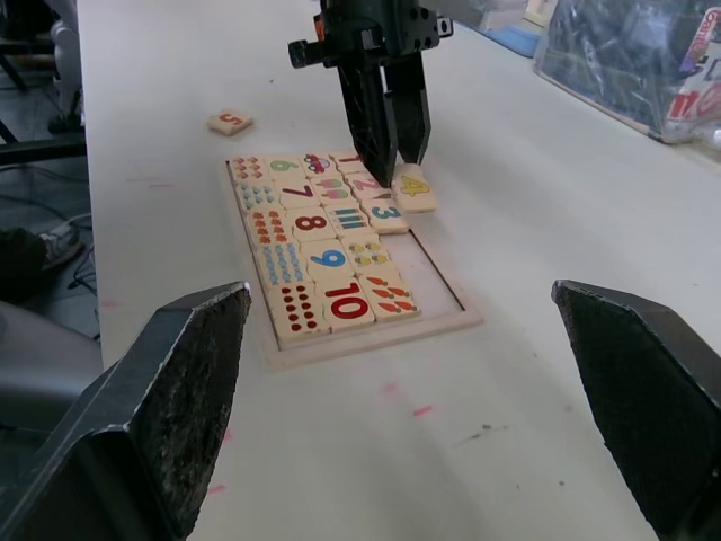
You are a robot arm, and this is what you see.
Can you tell how far the surface at <220, 139> is from the camera (inches)?
14.6 in, roughly.
Can you tell how far the surface at <432, 18> is from the camera (inches)?
9.7 in, roughly.
Can you tell how far the surface at <358, 308> is from the camera (inches)?
9.8 in, roughly.
Can you tell how far the surface at <251, 163> is from the camera (inches)?
13.4 in, roughly.
Can you tell how far the surface at <183, 408> is from the camera (inches)?
2.7 in, roughly.
Can you tell how far the surface at <652, 73> is from the camera (inches)?
19.2 in, roughly.
The surface at <323, 374> is how far from the camera (inches)?
8.7 in, roughly.
Estimate how far the surface at <183, 408> lies from the surface at <220, 139> in the physical scene. (Unit: inches)
My estimate is 13.5 in.
